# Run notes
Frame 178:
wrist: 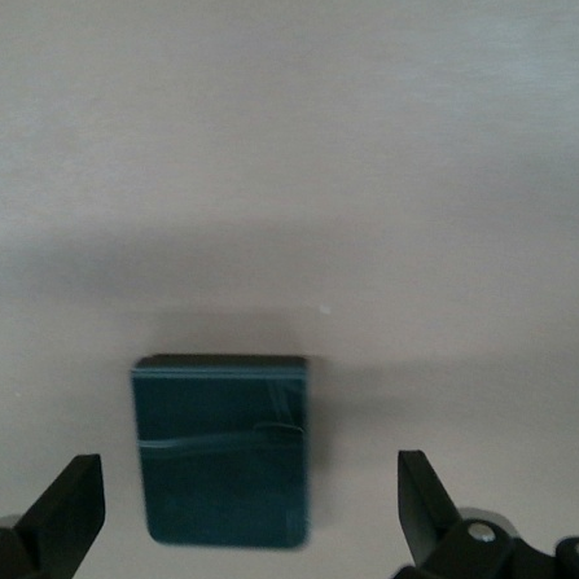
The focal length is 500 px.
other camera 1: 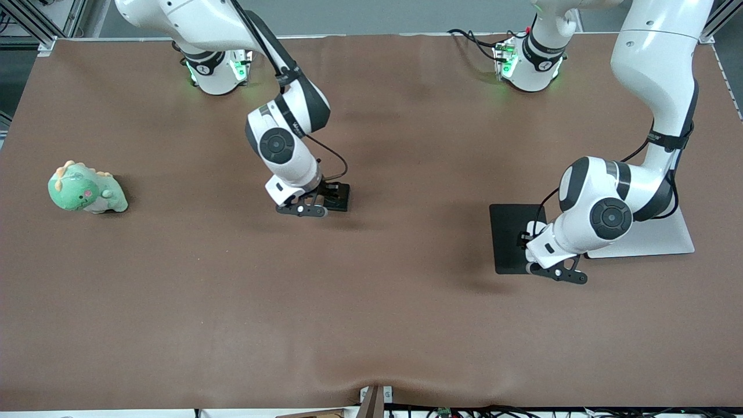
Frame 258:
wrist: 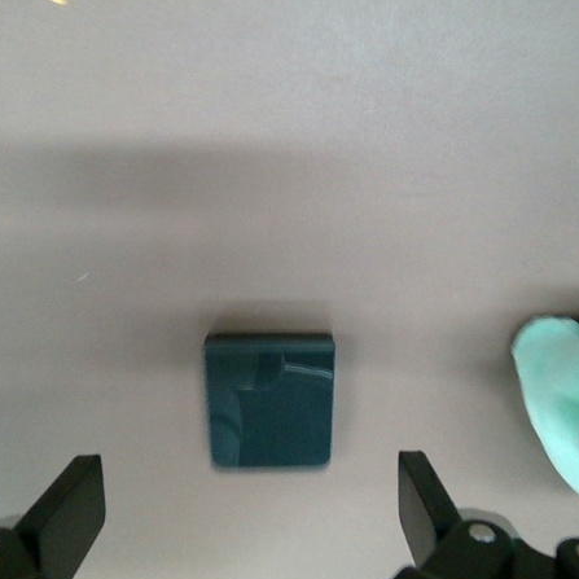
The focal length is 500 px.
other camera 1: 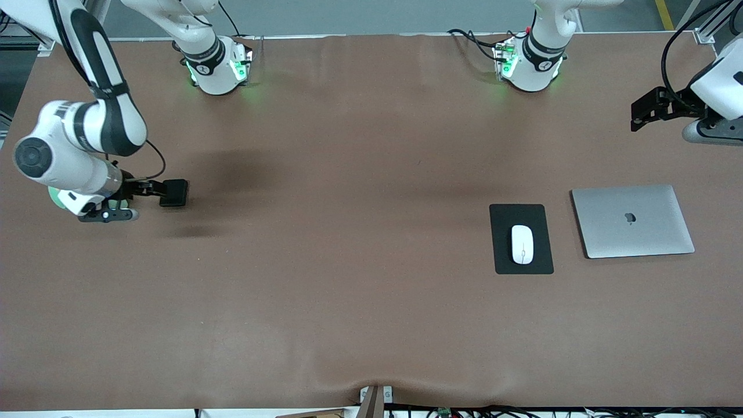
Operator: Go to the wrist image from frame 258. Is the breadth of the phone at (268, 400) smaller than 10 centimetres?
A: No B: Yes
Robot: B
